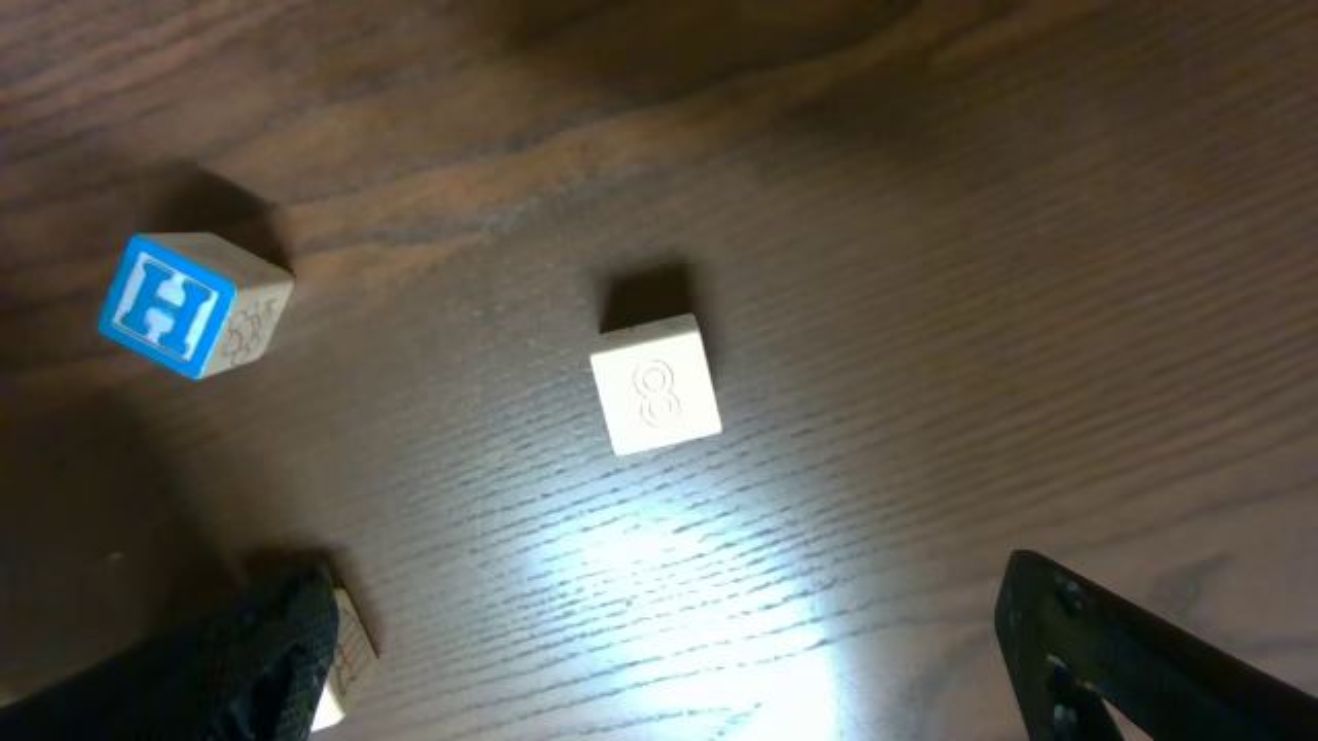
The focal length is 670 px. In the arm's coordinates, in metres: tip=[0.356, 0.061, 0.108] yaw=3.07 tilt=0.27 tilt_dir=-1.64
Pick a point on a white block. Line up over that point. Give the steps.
White block: pixel (647, 361)
Where the gripper would land: (654, 443)
Offset right in the picture ≈ -0.002 m
Offset up in the picture ≈ 0.023 m
Picture right, in the arm's axes = (cos(yaw), sin(yaw)) = (cos(3.07), sin(3.07)) = (-0.997, 0.072)
Picture up, in the arm's axes = (-sin(yaw), cos(yaw)) = (-0.072, -0.997)
Move = offset right × picture right + offset up × picture up = -0.002 × (-0.997, 0.072) + 0.023 × (-0.072, -0.997) = (0.000, -0.023) m
Goal = tip + move = (0.356, 0.061) + (0.000, -0.023) = (0.356, 0.038) m
Length of the move = √(0.000² + (-0.023)²) = 0.023 m
Lined up to begin with (within 0.02 m)? 0.023 ≥ 0.02, so no
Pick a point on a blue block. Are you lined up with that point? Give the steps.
Blue block: pixel (171, 299)
Where the gripper would land: (654, 443)
Offset right in the picture ≈ -0.129 m
Offset up in the picture ≈ 0.038 m
Picture right, in the arm's axes = (cos(yaw), sin(yaw)) = (cos(3.07), sin(3.07)) = (-0.997, 0.072)
Picture up, in the arm's axes = (-sin(yaw), cos(yaw)) = (-0.072, -0.997)
Move = offset right × picture right + offset up × picture up = -0.129 × (-0.997, 0.072) + 0.038 × (-0.072, -0.997) = (0.126, -0.047) m
Goal = tip + move = (0.356, 0.061) + (0.126, -0.047) = (0.482, 0.014) m
Length of the move = √(0.126² + (-0.047)²) = 0.134 m
Lined up (within 0.02 m)? 0.134 ≥ 0.02, so no
